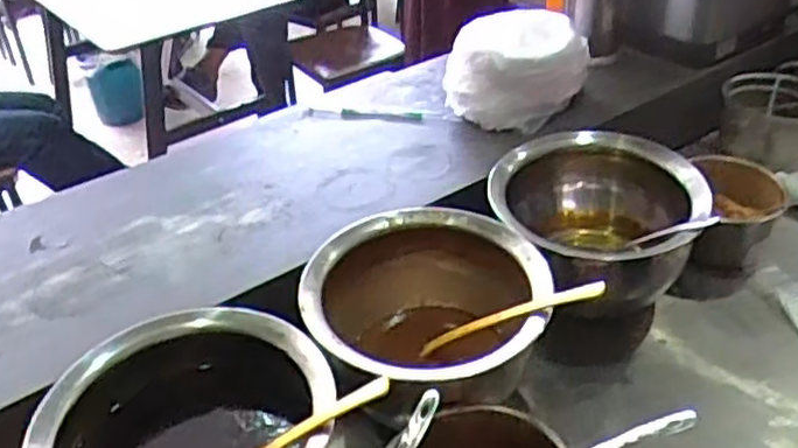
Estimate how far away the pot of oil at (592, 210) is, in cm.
95.1
